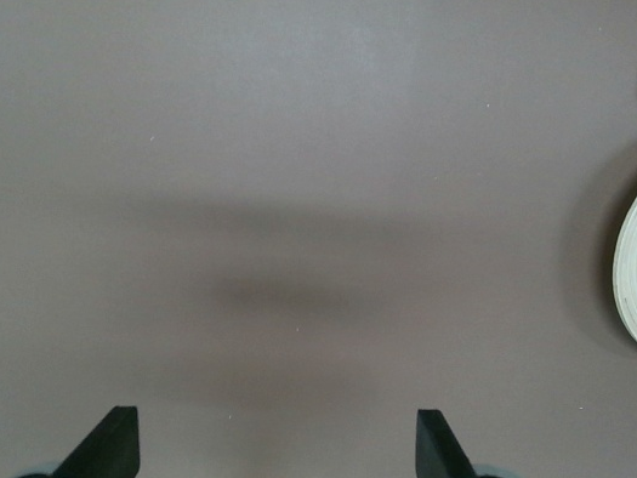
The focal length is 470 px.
Operator: please estimate depth for the surface at (x=505, y=158)
Robot: about 20.9 inches
Operator: camera to the surface at (x=240, y=233) distance pls
Robot: about 21.1 inches
Operator: please estimate depth for the surface at (x=445, y=101)
Robot: about 20.2 inches
Operator: Where along the depth axis is the surface at (x=203, y=3), counting from the camera?
Robot: about 18.9 inches
Operator: What distance is the surface at (x=81, y=262) from the camera at?
Robot: about 21.4 inches
Operator: Depth-wise, which is further back, the surface at (x=60, y=100) or the surface at (x=566, y=319)?
Robot: the surface at (x=566, y=319)
Operator: how far is it the surface at (x=445, y=101) to the surface at (x=203, y=3)
Robot: about 10.8 inches
